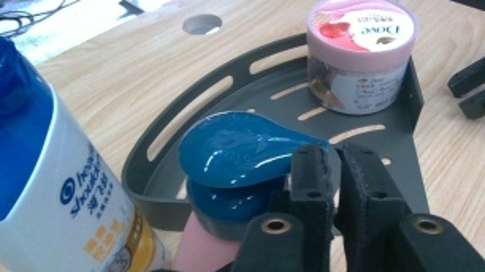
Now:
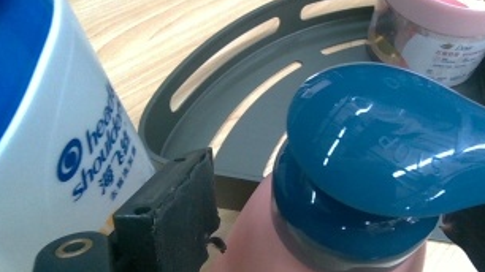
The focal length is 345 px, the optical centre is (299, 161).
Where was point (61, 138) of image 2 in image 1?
[61, 178]
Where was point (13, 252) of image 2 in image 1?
[36, 250]
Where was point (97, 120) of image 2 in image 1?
[83, 166]
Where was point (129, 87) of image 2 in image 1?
[116, 146]
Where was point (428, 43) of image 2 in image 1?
[348, 80]
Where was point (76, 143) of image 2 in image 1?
[71, 180]
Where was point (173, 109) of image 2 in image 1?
[150, 159]
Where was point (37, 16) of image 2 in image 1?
[44, 111]
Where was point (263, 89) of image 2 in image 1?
hidden
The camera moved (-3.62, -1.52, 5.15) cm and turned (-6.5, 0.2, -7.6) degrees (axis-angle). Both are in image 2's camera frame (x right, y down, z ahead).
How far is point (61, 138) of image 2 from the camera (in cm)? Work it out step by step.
In image 1: (61, 178)
Lens distortion: small
Corrected for the turn = (61, 178) rotated by (6.5, -0.2, 7.6) degrees = (60, 107)
Disparity in y = 107 − 138 = -31 px
Pixels from centre = 107 − 161 = -54 px
Depth = (focal length × move down − pixels from centre × move ahead) ÷ disparity = (345 × (-1.52) − (-54) × 5.15) ÷ (-31) = (-524.4 − (-278.1)) ÷ (-31) = -246.3 ÷ (-31) = 7.9 cm
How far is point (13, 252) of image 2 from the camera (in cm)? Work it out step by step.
In image 1: (36, 250)
Lens distortion: small
Corrected for the turn = (36, 250) rotated by (6.5, -0.2, 7.6) degrees = (32, 175)
Disparity in y = 175 − 252 = -77 px
Pixels from centre = 175 − 161 = 14 px
Depth = (focal length × move down − pixels from centre × move ahead) ÷ disparity = (345 × (-1.52) − 14 × 5.15) ÷ (-77) = (-524.4 − 72.1) ÷ (-77) = -596.5 ÷ (-77) = 7.7 cm
